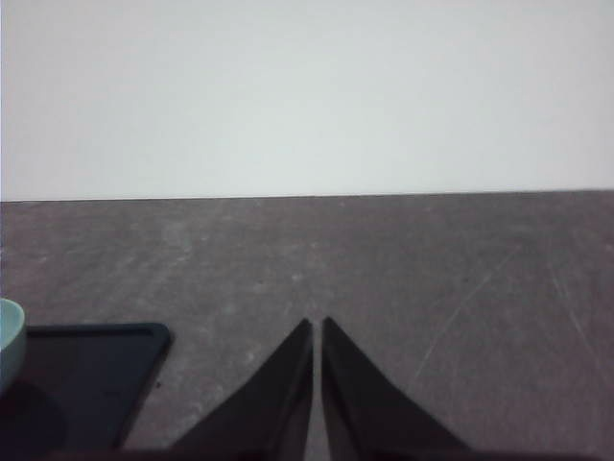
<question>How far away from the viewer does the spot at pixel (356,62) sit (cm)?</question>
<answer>64.8 centimetres</answer>
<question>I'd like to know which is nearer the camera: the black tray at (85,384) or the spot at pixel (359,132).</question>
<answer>the black tray at (85,384)</answer>
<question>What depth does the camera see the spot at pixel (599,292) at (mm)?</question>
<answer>442 millimetres</answer>
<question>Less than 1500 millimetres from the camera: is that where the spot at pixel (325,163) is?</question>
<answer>yes</answer>
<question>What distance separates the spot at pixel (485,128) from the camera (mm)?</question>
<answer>678 millimetres</answer>
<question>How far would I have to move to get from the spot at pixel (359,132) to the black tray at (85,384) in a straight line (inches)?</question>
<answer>20.1 inches</answer>
